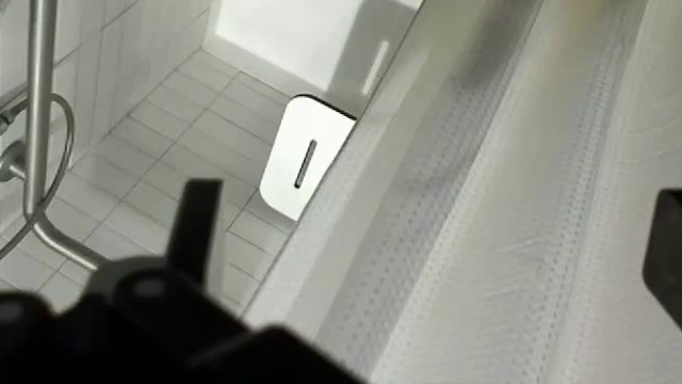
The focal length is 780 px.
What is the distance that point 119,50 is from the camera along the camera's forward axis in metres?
1.682

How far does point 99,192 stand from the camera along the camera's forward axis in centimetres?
175.2

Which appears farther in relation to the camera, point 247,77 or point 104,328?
point 247,77

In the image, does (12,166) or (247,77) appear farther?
(247,77)

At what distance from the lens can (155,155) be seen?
1889mm

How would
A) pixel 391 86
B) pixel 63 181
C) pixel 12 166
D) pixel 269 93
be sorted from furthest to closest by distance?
pixel 269 93
pixel 63 181
pixel 12 166
pixel 391 86

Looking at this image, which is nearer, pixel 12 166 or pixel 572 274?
pixel 572 274

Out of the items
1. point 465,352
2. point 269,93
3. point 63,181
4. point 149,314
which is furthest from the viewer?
point 269,93

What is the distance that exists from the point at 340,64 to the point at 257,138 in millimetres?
320

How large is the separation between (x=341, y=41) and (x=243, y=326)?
2040 millimetres

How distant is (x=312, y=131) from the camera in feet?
5.409

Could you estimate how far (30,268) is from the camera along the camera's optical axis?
1558mm

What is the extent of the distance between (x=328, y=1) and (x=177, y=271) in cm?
198.7

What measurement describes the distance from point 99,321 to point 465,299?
1.593ft

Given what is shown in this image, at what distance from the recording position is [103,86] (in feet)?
5.581

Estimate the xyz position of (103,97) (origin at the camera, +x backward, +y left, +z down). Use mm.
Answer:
(-1737, 539, -214)

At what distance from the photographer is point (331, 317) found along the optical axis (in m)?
0.497

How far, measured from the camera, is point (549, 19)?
0.957 metres

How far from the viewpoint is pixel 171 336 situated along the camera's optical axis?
10.3cm

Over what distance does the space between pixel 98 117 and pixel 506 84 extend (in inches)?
50.15

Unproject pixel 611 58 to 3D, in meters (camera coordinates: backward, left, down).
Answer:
(-0.829, -0.283, -0.141)

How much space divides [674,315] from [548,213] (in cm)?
52.4

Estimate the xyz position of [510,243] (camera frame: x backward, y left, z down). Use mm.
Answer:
(-635, -134, 40)
